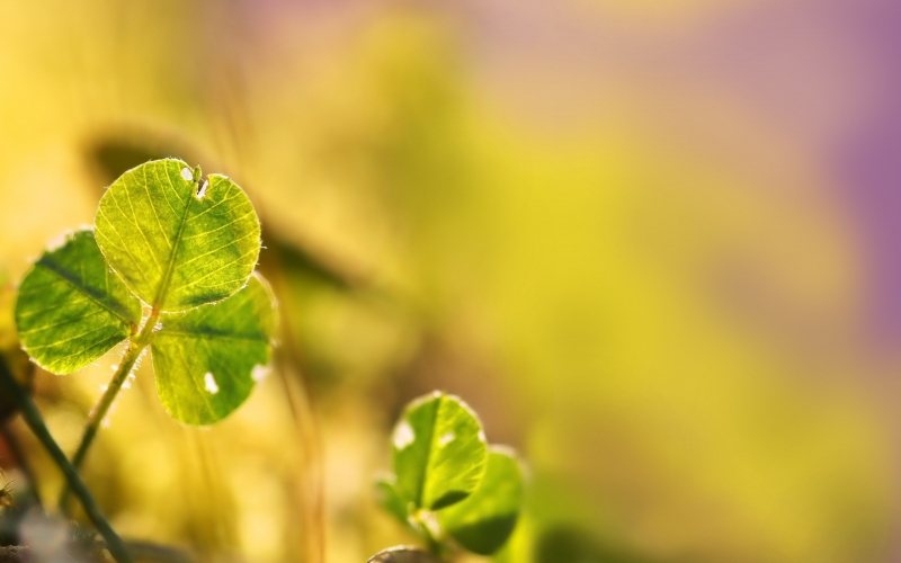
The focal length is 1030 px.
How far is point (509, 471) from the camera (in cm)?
7.8
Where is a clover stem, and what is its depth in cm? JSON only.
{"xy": [109, 398], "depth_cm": 6.9}
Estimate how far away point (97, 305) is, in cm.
7.3
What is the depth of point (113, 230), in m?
0.068
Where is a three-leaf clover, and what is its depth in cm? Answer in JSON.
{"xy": [158, 289], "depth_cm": 7.0}
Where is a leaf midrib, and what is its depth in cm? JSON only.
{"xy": [174, 253], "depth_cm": 7.0}
